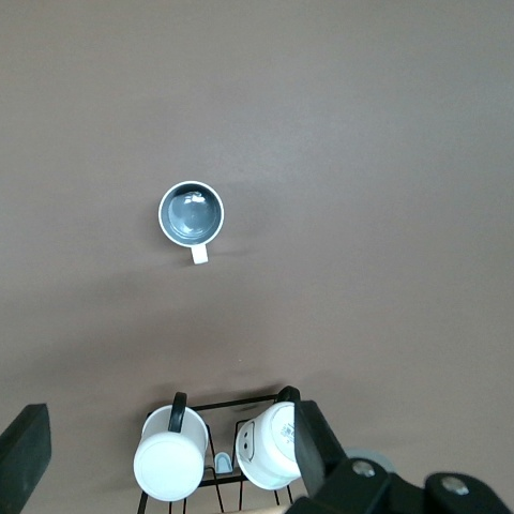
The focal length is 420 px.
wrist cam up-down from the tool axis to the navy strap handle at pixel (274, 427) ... Navy strap handle not visible.
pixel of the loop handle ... (199, 255)
